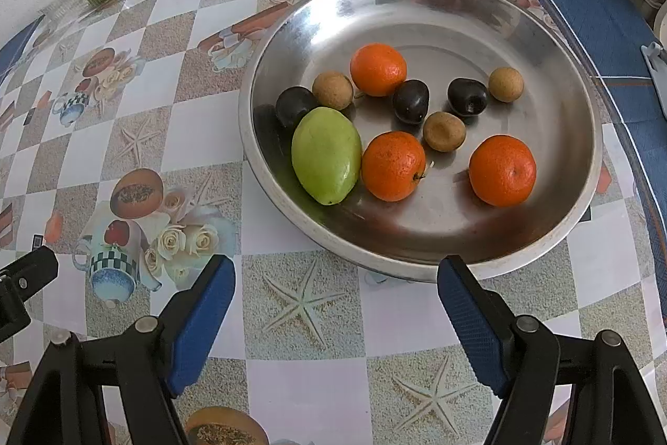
### Perspective aside, which is smaller, the green mango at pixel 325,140 or the steel bowl at pixel 453,29?
the green mango

### In this wrist-camera shot, is the green mango to the right or the left of the steel bowl at pixel 453,29?
left

### With respect to the steel bowl at pixel 453,29, does the green mango appear down or up in the frame?
down

